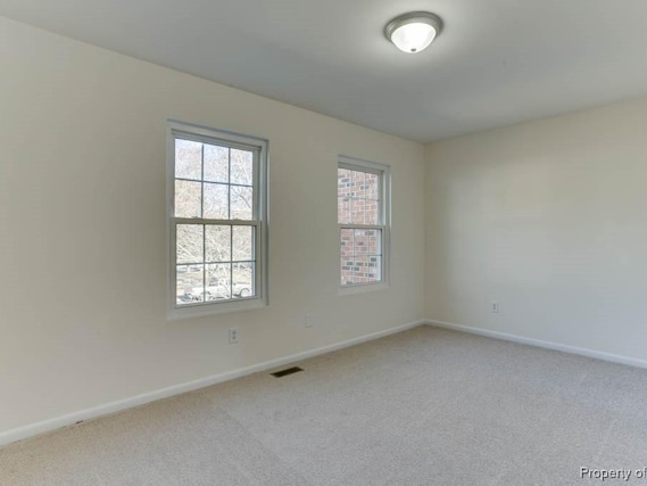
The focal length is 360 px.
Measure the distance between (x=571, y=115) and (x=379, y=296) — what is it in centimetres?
278

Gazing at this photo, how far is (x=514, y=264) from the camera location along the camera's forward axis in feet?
13.3

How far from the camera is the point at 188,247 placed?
115 inches

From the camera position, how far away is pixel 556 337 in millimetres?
3719

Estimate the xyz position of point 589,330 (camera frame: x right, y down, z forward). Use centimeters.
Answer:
(265, 87, 349)

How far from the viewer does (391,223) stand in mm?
4456

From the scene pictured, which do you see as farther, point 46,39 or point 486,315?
point 486,315

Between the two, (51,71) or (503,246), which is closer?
(51,71)

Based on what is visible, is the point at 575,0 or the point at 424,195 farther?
the point at 424,195

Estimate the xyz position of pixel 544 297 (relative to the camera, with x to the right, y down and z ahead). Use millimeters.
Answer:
(2383, 590, 3806)

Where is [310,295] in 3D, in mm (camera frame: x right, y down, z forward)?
(-122, 527, 3636)

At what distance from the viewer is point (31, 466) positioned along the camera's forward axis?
76.4 inches

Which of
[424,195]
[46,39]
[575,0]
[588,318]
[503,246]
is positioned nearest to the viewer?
[575,0]

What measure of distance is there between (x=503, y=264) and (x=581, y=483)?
2.75 meters

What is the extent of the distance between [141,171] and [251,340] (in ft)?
5.36

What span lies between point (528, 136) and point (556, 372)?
247 cm

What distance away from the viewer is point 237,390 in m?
2.82

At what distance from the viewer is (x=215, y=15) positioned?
2.13m

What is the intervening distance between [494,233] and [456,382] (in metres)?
2.05

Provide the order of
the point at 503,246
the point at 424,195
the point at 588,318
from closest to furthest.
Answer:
the point at 588,318
the point at 503,246
the point at 424,195

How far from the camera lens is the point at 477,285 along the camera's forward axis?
4.37 metres

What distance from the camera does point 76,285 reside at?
2.40 meters

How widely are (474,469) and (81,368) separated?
2445 mm
